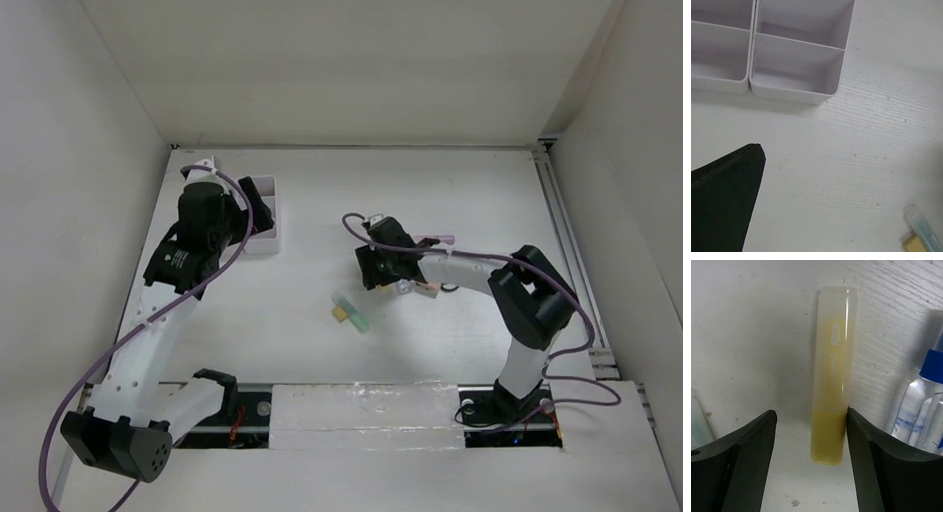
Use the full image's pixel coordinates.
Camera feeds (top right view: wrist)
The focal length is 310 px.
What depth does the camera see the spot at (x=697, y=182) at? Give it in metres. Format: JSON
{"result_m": 0.102}

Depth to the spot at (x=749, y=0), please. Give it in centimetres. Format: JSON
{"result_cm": 34.6}

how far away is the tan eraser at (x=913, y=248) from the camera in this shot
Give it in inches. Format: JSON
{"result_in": 15.8}

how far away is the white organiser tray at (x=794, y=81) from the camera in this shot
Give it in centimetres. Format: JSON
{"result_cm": 40.1}

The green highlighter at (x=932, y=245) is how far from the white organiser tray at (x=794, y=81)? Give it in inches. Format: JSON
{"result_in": 11.3}

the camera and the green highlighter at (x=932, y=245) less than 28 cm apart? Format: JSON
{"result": false}

